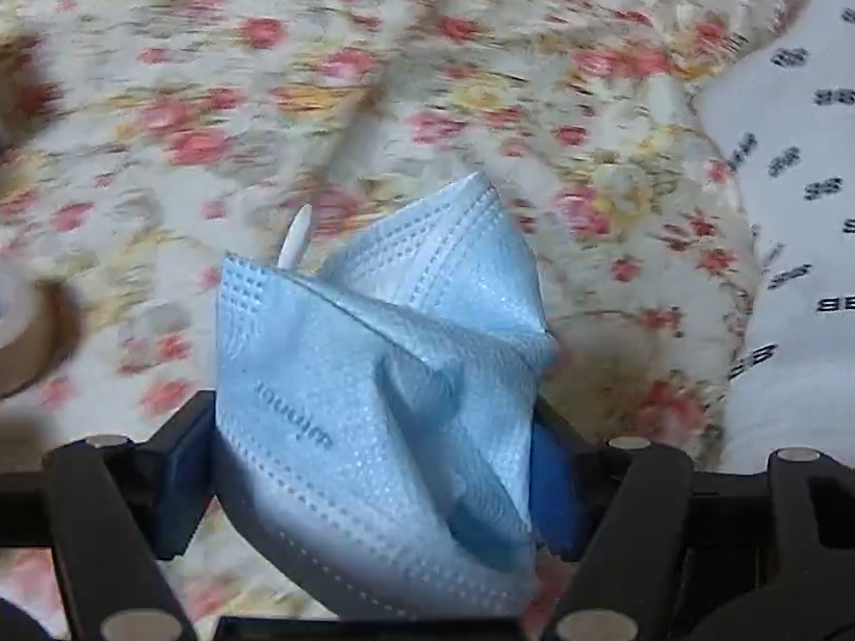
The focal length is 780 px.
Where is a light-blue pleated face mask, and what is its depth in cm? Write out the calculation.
Position in the image: (373, 385)
Edges: (216, 392), (535, 397)
Span in the image = √((535 − 216)² + (397 − 392)²) = 319 px
Real span ≈ 5.1 cm
Depth = focal length × real span / span in the image = 780 × 5.1 / 319 = 12.5 cm
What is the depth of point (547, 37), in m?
0.380
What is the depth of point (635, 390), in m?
0.250
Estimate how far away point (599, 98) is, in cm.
35.0
